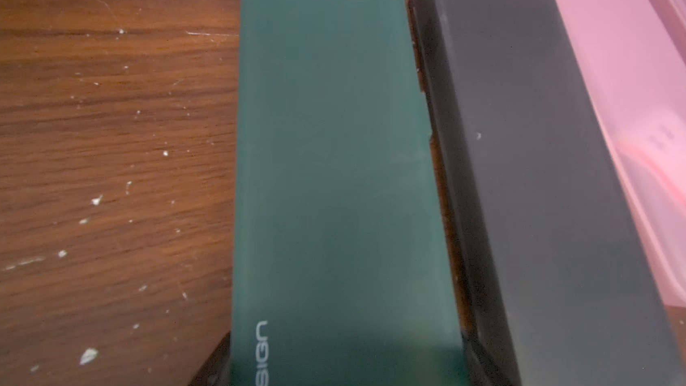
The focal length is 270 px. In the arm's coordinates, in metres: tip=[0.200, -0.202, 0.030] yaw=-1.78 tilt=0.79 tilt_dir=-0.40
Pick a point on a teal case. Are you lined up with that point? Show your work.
Teal case: at (346, 330)
Spot straight below the gripper: (364, 335)
Offset right in the picture ≈ -0.008 m
Offset up in the picture ≈ 0.004 m
Picture right, in the arm's axes = (cos(yaw), sin(yaw)) = (cos(-1.78), sin(-1.78)) = (-0.208, -0.978)
Picture up, in the arm's axes = (-sin(yaw), cos(yaw)) = (0.978, -0.208)
Move = offset right * picture right + offset up * picture up = -0.008 * (-0.208, -0.978) + 0.004 * (0.978, -0.208) = (0.006, 0.007) m
Goal = tip + move = (0.200, -0.202) + (0.006, 0.007) = (0.206, -0.195) m
Distance to move = sqrt(0.006^2 + 0.007^2) = 0.009 m
Lined up (within 0.02 m)? 0.009 < 0.02, so yes
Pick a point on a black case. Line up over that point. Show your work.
Black case: at (575, 333)
Spot straight below the gripper: (364, 335)
Offset right in the picture ≈ 0.077 m
Offset up in the picture ≈ 0.000 m
Picture right, in the arm's axes = (cos(yaw), sin(yaw)) = (cos(-1.78), sin(-1.78)) = (-0.208, -0.978)
Picture up, in the arm's axes = (-sin(yaw), cos(yaw)) = (0.978, -0.208)
Move = offset right * picture right + offset up * picture up = 0.077 * (-0.208, -0.978) + 0.000 * (0.978, -0.208) = (-0.016, -0.075) m
Goal = tip + move = (0.200, -0.202) + (-0.016, -0.075) = (0.184, -0.277) m
Distance to move = sqrt((-0.016)^2 + (-0.075)^2) = 0.077 m
Lined up to begin with (within 0.02 m)? 0.077 >= 0.02, so no
